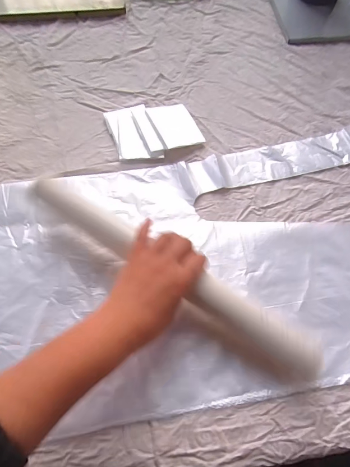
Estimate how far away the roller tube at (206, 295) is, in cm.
36.1
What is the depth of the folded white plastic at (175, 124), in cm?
48.3
